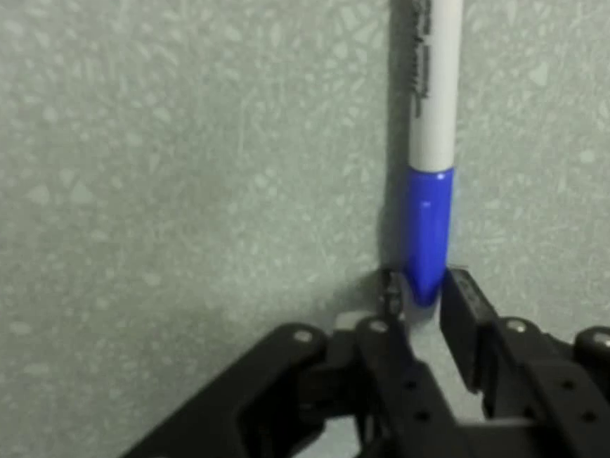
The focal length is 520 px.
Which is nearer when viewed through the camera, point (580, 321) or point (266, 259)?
point (266, 259)

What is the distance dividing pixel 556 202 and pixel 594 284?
0.048m

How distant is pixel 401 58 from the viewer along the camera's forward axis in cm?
13.2

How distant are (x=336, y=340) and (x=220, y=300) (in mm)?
47

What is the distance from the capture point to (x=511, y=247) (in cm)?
17.5

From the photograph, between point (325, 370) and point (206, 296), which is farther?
point (206, 296)

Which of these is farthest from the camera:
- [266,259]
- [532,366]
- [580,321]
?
[580,321]

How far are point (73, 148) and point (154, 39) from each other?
0.109ft

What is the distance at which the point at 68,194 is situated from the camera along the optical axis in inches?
5.24

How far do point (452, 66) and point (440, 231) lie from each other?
0.048m

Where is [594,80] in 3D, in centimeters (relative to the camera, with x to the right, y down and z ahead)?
(8.4, -4.3, 14.7)

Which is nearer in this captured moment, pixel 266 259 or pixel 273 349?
pixel 273 349

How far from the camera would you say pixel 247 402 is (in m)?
0.098

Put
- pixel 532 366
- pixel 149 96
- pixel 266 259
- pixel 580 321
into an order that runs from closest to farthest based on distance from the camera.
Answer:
pixel 532 366, pixel 149 96, pixel 266 259, pixel 580 321

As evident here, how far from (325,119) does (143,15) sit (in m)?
0.049

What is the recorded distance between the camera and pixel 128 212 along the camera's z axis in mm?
139

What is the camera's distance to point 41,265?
0.465ft

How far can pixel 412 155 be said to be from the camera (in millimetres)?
141

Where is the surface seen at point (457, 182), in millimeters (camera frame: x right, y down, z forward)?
(47, -14, 156)

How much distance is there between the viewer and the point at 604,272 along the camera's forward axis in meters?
0.191

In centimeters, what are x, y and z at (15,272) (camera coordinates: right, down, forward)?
(-7.7, 1.2, 14.1)

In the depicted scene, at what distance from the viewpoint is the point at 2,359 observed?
15.5 centimetres

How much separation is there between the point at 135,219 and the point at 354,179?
0.201 ft
